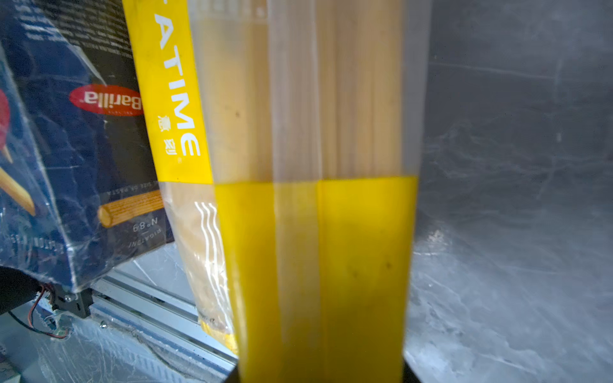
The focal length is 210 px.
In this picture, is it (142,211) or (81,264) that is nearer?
(81,264)

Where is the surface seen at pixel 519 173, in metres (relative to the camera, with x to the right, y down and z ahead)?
(0.103, -0.006, 0.107)

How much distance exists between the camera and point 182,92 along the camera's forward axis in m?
0.114

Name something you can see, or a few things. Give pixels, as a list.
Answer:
- yellow-and-clear spaghetti bag (331, 232)

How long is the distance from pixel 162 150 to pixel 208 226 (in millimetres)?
52

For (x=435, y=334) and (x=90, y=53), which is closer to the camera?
(x=90, y=53)

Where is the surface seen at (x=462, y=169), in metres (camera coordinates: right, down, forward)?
(0.079, -0.009, 0.115)

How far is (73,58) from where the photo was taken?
109 millimetres

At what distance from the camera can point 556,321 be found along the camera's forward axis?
4.64 inches

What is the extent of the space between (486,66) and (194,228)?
178mm

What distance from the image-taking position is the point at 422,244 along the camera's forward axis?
0.130m

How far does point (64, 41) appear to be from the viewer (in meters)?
0.106

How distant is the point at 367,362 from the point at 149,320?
299 mm

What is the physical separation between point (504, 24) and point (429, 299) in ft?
0.466

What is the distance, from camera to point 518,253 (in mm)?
116

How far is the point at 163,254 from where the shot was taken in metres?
0.211

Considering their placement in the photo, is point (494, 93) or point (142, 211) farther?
point (142, 211)

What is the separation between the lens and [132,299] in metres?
0.247
